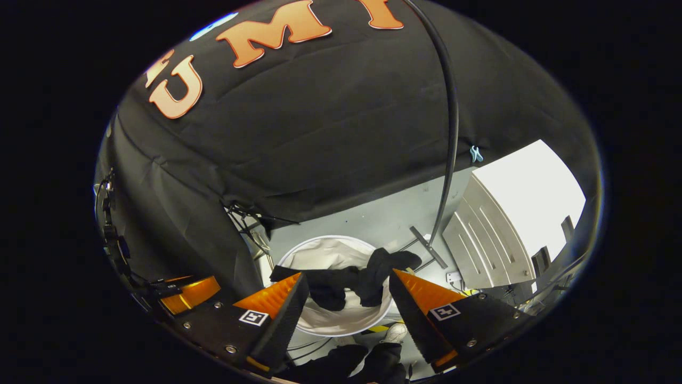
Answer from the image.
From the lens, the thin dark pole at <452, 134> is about 253 millimetres away.
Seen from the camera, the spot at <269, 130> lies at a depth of 626 millimetres.
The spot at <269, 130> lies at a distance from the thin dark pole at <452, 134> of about 668 millimetres.
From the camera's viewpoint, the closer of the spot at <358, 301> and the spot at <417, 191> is the spot at <358, 301>.
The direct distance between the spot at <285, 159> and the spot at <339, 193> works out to 427 millimetres.
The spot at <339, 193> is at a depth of 1053 millimetres.
